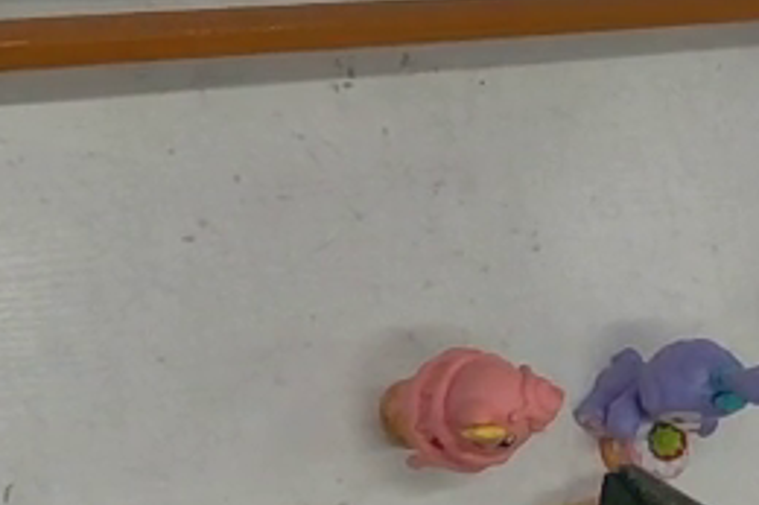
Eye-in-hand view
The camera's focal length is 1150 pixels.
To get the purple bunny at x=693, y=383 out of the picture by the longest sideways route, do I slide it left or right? left
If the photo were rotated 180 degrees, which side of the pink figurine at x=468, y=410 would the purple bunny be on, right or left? left
